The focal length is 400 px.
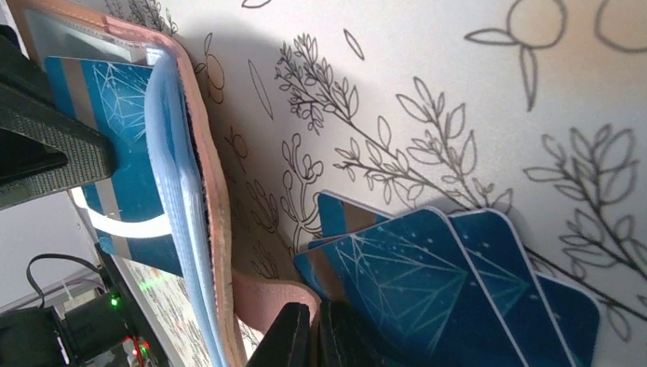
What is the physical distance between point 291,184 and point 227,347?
51mm

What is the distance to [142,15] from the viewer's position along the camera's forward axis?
129mm

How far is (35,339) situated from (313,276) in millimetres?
441

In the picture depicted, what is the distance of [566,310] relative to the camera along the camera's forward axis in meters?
0.05

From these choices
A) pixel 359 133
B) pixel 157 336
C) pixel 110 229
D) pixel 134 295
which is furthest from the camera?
pixel 134 295

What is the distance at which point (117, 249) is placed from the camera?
0.541ft

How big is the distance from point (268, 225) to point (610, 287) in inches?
3.22

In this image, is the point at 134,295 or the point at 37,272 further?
the point at 37,272

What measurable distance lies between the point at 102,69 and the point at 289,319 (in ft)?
0.34

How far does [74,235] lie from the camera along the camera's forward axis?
2.404 feet

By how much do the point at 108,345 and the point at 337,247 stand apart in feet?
1.53

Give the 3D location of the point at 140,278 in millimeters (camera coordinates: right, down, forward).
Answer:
(-173, 89, 373)

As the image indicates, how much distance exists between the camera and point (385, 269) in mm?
78

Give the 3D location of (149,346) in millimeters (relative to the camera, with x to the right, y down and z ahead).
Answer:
(-196, 183, 445)

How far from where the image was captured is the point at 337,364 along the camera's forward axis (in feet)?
0.21

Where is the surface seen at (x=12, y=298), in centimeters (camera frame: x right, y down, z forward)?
(-56.8, 21.0, 71.1)

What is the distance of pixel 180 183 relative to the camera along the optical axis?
9.6 centimetres

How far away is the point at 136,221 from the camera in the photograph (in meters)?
0.15

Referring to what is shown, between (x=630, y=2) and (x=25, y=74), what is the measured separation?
0.595 feet

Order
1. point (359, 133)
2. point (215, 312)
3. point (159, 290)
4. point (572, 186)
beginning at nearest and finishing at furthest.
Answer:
point (572, 186) → point (359, 133) → point (215, 312) → point (159, 290)

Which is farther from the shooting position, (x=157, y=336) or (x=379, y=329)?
(x=157, y=336)

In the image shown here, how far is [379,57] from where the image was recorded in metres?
0.06

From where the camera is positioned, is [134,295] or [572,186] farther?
[134,295]
